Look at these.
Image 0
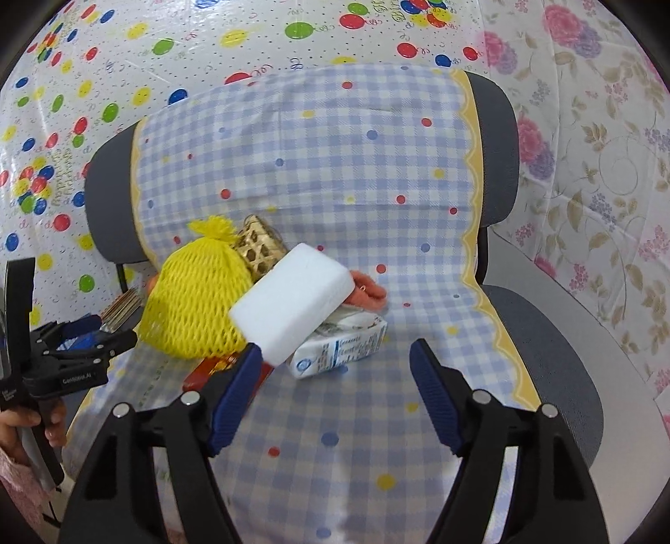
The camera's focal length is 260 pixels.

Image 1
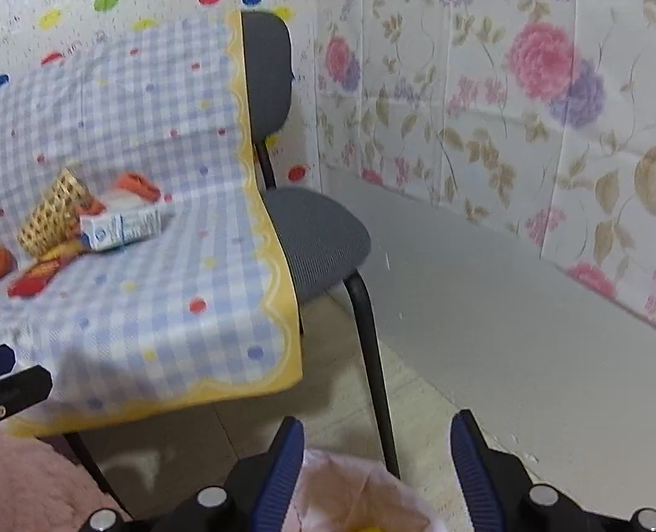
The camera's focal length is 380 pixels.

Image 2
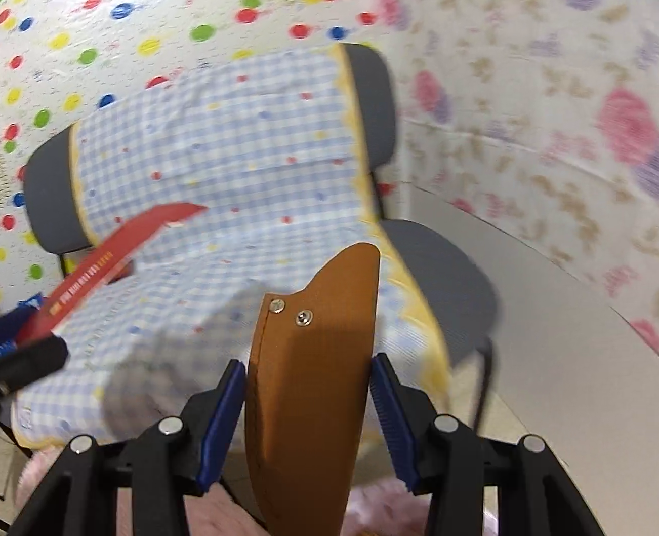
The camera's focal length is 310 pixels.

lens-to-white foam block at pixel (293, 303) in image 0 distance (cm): 20.9
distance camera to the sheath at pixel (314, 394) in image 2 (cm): 11.3
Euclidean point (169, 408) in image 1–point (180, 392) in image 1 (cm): 2.7
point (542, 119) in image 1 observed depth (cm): 41.2
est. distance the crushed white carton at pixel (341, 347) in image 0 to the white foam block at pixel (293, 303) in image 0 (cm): 6.7
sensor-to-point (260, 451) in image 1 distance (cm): 69.5
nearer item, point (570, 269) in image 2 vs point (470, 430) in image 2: point (470, 430) in image 2
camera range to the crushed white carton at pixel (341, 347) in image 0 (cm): 24.0
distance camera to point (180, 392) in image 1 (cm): 33.3
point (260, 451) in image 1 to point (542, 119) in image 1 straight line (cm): 75.9
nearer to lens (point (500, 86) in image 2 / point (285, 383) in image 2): point (285, 383) in image 2
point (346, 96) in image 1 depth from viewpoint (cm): 78.2
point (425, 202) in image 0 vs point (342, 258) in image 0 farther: point (342, 258) in image 0
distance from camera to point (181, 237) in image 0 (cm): 37.1
